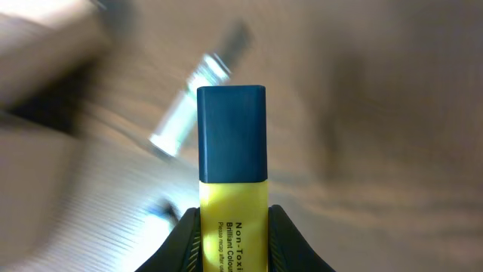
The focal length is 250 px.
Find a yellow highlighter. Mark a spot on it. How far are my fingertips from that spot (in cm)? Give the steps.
Where the fingertips would meet: at (238, 225), depth ≈ 9.5 cm
Yellow highlighter: at (232, 114), depth ≈ 8.0 cm
Ahead = object depth - fingertip depth = 8.0 - 9.5 = -1.5 cm
Right of the fingertips ≈ -0.2 cm
Down from the fingertips ≈ -4.2 cm
Total distance = √(ahead² + right² + down²) = √((-1.5)² + (-0.2)² + (-4.2)²) = 4.5 cm
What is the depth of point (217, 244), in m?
0.079
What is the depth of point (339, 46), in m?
0.219
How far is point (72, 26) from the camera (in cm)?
26.2
